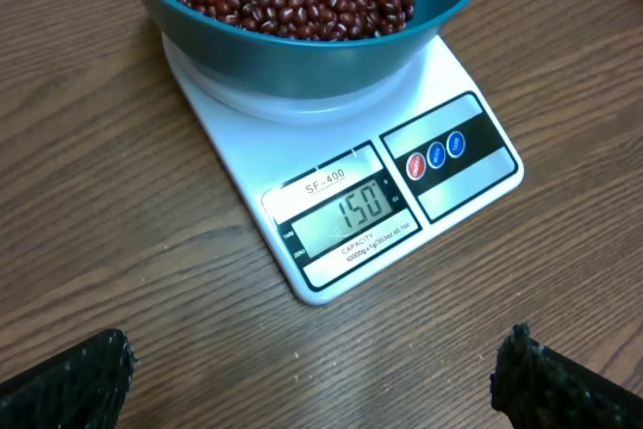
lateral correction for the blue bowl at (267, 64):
Left
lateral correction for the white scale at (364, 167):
Right
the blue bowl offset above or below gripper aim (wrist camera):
Up 0.06 meters
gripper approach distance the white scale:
0.13 meters
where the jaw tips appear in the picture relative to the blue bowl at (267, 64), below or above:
Below
